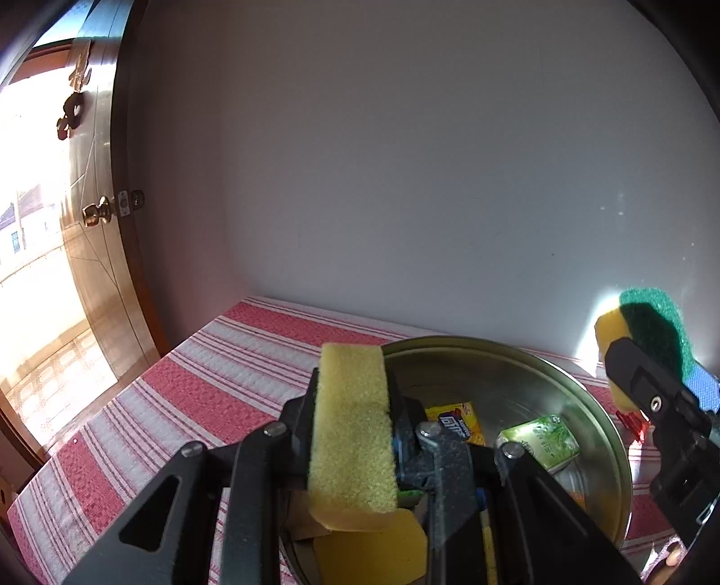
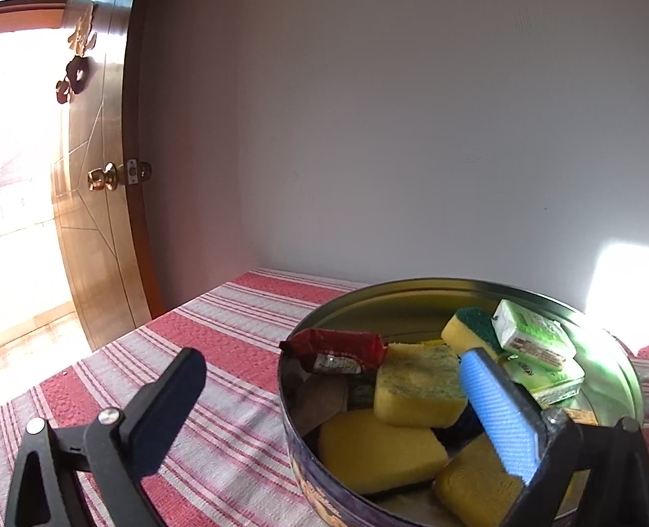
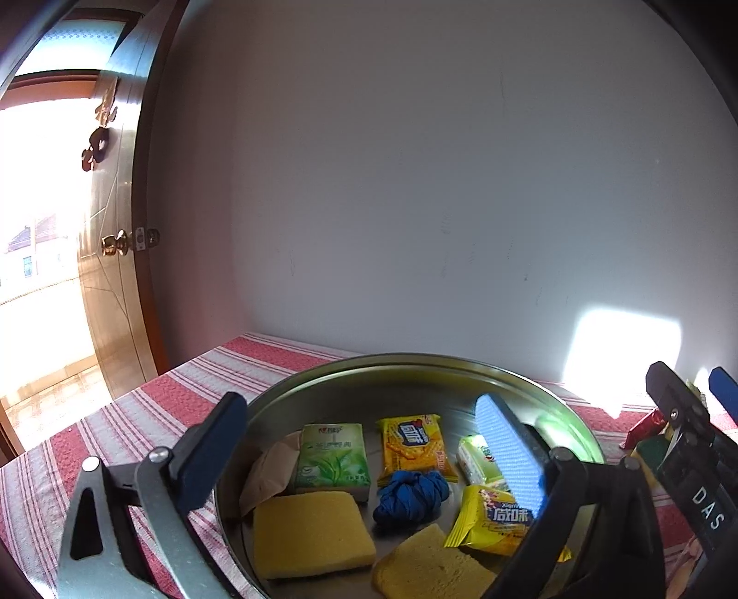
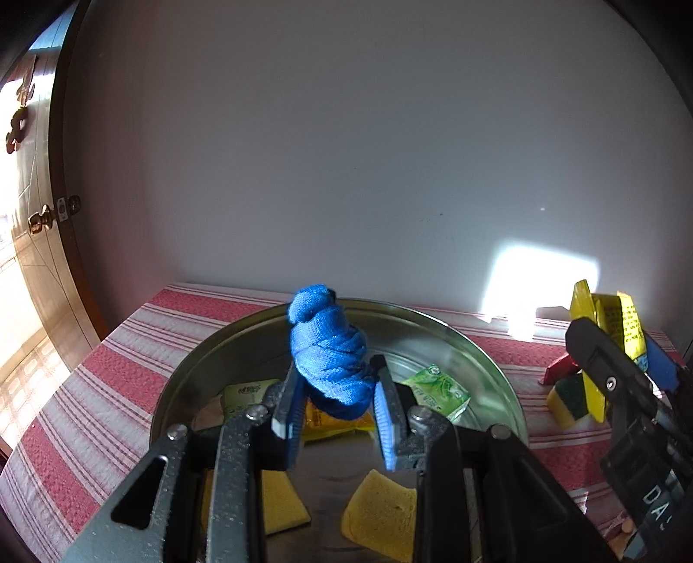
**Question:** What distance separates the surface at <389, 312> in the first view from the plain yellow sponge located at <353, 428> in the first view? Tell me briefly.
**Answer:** I get 33.2 centimetres.

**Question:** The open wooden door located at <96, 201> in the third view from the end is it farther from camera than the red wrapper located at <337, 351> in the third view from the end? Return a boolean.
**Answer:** true

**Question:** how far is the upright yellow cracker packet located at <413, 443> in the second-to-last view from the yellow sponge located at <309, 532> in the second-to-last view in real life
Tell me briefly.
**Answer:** It comes to 11.8 centimetres.

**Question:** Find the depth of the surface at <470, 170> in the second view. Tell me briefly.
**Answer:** Roughly 36.2 centimetres.

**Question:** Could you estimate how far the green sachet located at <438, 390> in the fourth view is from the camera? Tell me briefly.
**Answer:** Roughly 20.4 centimetres from the viewpoint.

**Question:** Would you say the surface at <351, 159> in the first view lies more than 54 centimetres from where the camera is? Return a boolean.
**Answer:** false

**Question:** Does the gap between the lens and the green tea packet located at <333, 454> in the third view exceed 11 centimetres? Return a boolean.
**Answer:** true

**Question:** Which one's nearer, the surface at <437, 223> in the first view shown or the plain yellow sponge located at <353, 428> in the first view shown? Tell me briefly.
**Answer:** Pretty sure it's the plain yellow sponge located at <353, 428> in the first view shown.

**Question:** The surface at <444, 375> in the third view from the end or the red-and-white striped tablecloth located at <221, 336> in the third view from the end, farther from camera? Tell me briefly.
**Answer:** Probably the red-and-white striped tablecloth located at <221, 336> in the third view from the end.

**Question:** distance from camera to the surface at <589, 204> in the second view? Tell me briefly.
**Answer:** 28.6 centimetres from the camera.

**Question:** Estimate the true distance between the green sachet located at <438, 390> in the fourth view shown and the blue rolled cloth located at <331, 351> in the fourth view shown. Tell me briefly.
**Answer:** It's about 14.7 centimetres.

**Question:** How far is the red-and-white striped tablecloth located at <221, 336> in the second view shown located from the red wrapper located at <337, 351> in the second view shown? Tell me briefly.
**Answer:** It comes to 19.9 centimetres.

